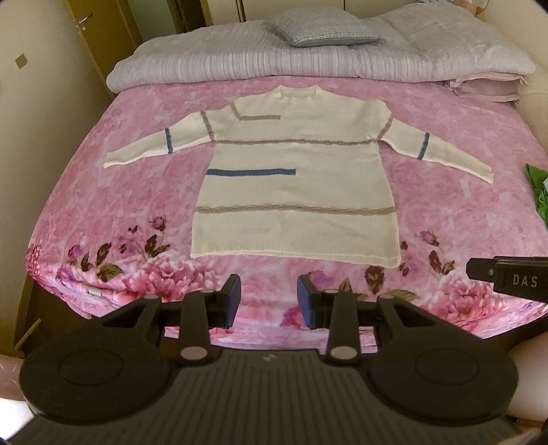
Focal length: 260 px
Tell me the distance from the viewpoint to the point at column 318, row 164. (in cm) Answer: approx. 60.8 centimeters
How big is the depth gap between the point at column 218, row 9 and the point at column 328, row 214 (cm)? Answer: approx. 87.6 centimeters
How far away does the point at column 233, row 56 sit from the point where this was shot (cm)? Answer: approx. 78.6 centimeters
Tell me how far it is between the point at column 392, row 151 and the point at column 233, row 56. (in cm) Answer: approx. 63.4 centimeters
Give the depth of the point at column 392, row 151 relative to the camera. (in cm) Answer: approx. 61.5 centimeters
Who's closer to the camera, the point at column 425, row 340 or the point at column 389, row 176? Answer: the point at column 425, row 340
I'm wondering how far the point at column 328, row 214 is from the point at column 425, row 340. (in cm) Answer: approx. 48.4 centimeters
